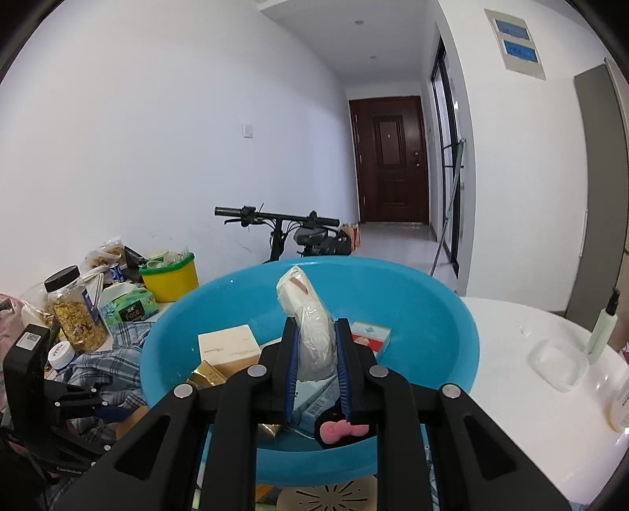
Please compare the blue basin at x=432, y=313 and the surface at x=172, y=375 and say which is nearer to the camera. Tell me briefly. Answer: the surface at x=172, y=375
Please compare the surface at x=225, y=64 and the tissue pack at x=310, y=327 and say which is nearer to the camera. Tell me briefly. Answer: the tissue pack at x=310, y=327
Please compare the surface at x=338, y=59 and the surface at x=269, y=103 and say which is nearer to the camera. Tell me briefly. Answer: the surface at x=269, y=103
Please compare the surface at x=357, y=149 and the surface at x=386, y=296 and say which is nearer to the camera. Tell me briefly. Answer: the surface at x=386, y=296
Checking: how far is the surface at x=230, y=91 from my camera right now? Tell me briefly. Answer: Estimated at 40.3 inches.
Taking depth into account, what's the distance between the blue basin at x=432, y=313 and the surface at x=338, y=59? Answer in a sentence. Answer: That's roughly 129.9 inches.
